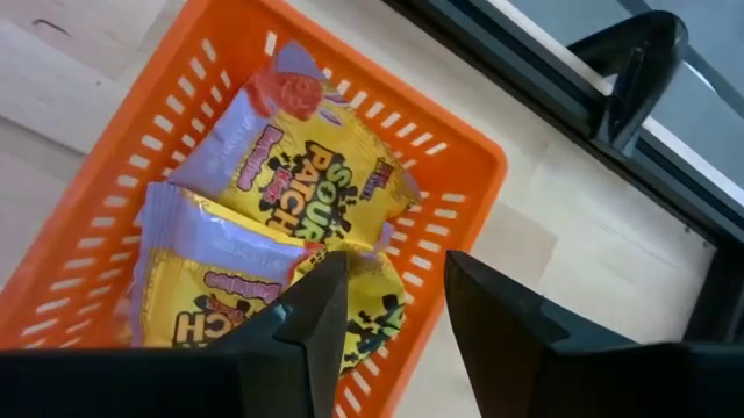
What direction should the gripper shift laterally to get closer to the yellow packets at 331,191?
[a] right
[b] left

[b]

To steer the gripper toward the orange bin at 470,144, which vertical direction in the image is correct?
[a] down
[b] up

[b]

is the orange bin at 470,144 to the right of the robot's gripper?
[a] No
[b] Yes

[b]

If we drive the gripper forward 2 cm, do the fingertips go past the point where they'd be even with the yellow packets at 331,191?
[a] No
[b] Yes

[a]

